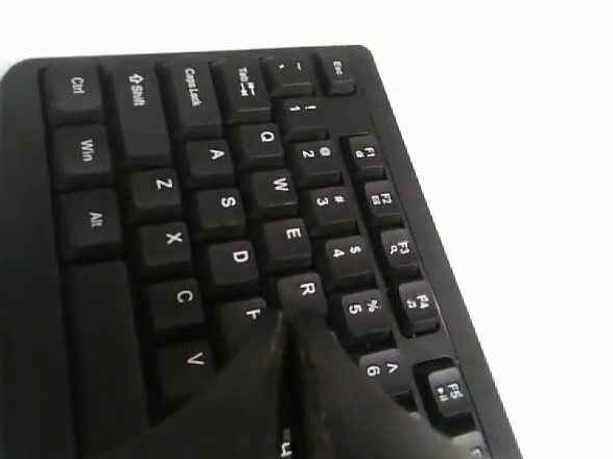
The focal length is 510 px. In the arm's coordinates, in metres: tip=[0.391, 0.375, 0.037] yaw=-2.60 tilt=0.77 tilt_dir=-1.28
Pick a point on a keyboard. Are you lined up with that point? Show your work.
Keyboard: at (180, 195)
Spot straight below the gripper: (259, 385)
Offset right in the image: about -0.027 m
Offset up in the image: about 0.057 m
Image right, in the arm's axes = (cos(yaw), sin(yaw)) = (cos(-2.60), sin(-2.60)) = (-0.857, -0.516)
Image up, in the arm's axes = (-sin(yaw), cos(yaw)) = (0.516, -0.857)
Move = offset right * image right + offset up * image up = -0.027 * (-0.857, -0.516) + 0.057 * (0.516, -0.857) = (0.053, -0.035) m
New position = tip + move = (0.391, 0.375) + (0.053, -0.035) = (0.444, 0.340) m
Distance to move = sqrt(0.053^2 + (-0.035)^2) = 0.064 m
Lined up (within 0.02 m)? 0.064 >= 0.02, so no
